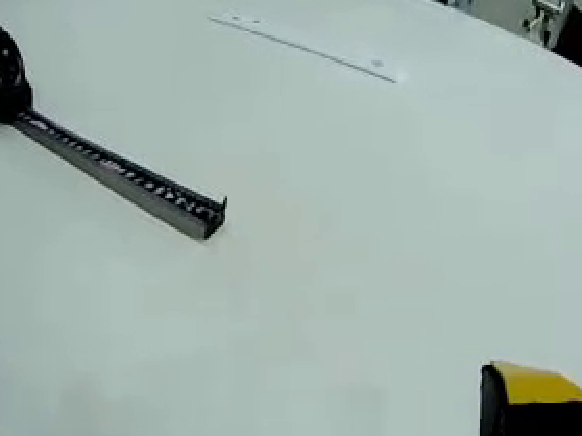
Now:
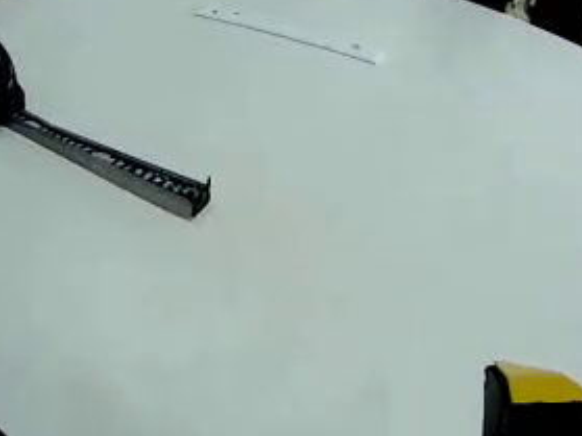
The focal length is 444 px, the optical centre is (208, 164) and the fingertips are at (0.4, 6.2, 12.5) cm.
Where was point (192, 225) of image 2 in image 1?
[203, 246]
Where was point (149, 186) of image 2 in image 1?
[159, 202]
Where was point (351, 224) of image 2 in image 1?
[367, 249]
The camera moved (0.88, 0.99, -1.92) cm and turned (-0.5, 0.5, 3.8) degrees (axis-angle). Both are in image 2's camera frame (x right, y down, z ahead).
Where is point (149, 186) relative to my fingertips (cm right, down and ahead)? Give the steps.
Match in image 1: (159, 202)
Lens distortion: small
With the camera's turn undone = (159, 202) rotated by (0.5, -0.5, -3.8) degrees = (158, 201)
Disparity in y = 201 − 186 = 15 px
Pixels from centre = 201 − 164 = 37 px
Depth = (focal length × move down − pixels from centre × move ahead) ÷ disparity = (444 × 0.99 − 37 × (-1.92)) ÷ 15 = (439.56 − (-71.04)) ÷ 15 = 510.6 ÷ 15 = 34.0 cm
Right of the camera = (x − centre x) × depth ÷ focal length = (149 − 208) × 34.0 ÷ 444 = -4.5 cm
Down from the camera = (y − centre y) × depth ÷ focal length = (186 − 164) × 34.0 ÷ 444 = 1.7 cm
From the fingertips = (right, down, depth) − fingertips = (-4.5, 1.7, 34.0) − (0.4, 6.2, 12.5) = (-4.9, -4.5, 21.5) cm
Would closing now pinch that exact spot? no
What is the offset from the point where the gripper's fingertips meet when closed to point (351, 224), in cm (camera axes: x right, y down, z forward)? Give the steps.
Match in image 1: (367, 249)
Lens distortion: too large to triangulate
Depth ≈ 34.0 cm
Right of the camera ≈ 11.5 cm
Down from the camera ≈ 4.8 cm
From the fingertips = (right, down, depth) − fingertips = (11.5, 4.8, 34.0) − (0.4, 6.2, 12.5) = (11.1, -1.4, 21.5) cm
Would closing now pinch that exact spot? no
